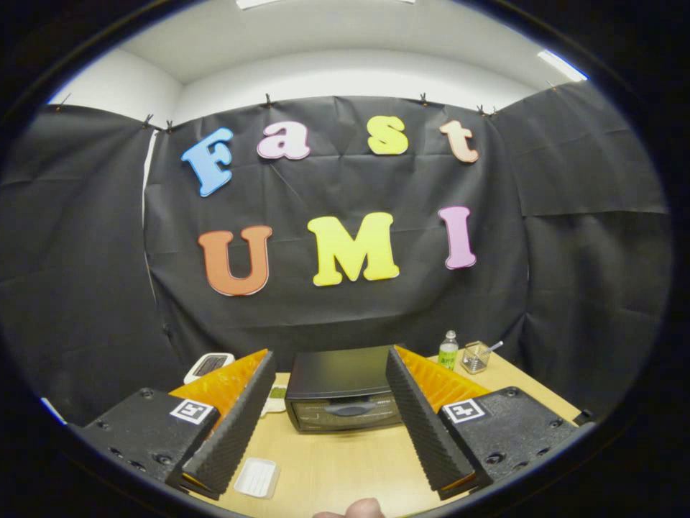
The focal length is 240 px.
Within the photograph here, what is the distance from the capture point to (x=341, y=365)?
52.8 centimetres

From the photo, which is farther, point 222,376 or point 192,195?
point 192,195

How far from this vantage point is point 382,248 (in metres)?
0.96

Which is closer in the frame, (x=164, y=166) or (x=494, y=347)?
(x=494, y=347)

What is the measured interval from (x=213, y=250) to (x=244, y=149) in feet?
1.80

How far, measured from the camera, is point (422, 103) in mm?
1010

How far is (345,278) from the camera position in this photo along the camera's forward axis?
93.2 centimetres

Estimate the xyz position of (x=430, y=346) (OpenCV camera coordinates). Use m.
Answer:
(0.389, 0.445, 0.944)

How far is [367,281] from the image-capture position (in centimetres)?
93.8

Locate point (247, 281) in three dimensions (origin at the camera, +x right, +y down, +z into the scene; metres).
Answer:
(-0.388, 0.102, 0.880)

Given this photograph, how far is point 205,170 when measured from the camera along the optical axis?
88.1cm

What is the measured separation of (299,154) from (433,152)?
0.66 metres

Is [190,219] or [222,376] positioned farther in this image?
[190,219]

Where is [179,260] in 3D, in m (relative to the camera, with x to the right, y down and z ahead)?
(-0.718, -0.003, 0.843)

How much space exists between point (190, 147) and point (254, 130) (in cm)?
34.1

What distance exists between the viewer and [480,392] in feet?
0.26

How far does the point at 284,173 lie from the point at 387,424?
108.2 centimetres

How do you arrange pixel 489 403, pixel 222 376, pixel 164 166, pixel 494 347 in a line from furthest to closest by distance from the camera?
1. pixel 164 166
2. pixel 494 347
3. pixel 222 376
4. pixel 489 403

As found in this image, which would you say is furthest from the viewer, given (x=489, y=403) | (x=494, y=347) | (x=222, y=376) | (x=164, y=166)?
(x=164, y=166)

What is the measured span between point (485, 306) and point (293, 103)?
4.893 feet

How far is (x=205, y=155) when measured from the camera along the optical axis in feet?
2.87

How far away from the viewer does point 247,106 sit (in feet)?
2.90

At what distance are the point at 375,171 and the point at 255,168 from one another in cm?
53.2
